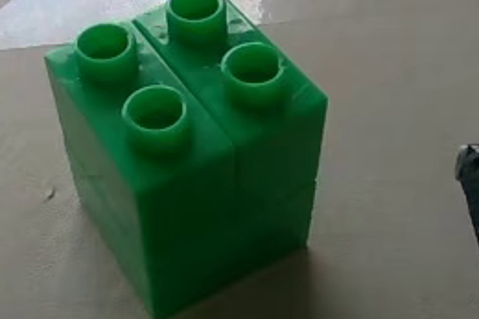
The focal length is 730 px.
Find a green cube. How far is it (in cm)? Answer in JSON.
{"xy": [190, 122], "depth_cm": 10.6}
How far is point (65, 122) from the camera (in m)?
0.131
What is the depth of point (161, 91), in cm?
10.9
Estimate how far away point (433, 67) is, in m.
0.165
